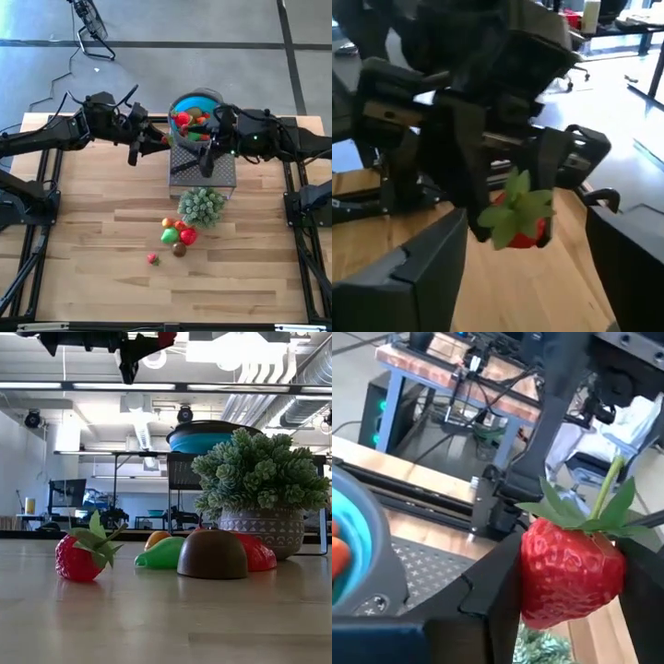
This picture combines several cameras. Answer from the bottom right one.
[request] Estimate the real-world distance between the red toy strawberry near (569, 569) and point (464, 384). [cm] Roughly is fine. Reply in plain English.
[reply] Straight-line distance, the red toy strawberry near (569, 569) to point (464, 384): 151 centimetres.
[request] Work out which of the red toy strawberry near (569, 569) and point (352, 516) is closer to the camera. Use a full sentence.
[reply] Checking the red toy strawberry near (569, 569) against point (352, 516), the one with less depth is the red toy strawberry near (569, 569).
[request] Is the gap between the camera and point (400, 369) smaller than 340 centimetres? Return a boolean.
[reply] True
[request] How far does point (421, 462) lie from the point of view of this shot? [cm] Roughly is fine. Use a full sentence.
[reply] The camera is separated from point (421, 462) by 223 centimetres.
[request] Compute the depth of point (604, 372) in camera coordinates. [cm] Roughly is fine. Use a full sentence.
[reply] From where the picture was taken, point (604, 372) is about 19 centimetres away.
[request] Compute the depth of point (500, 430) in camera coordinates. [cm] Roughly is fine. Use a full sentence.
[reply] From the look of it, point (500, 430) is 273 centimetres from the camera.
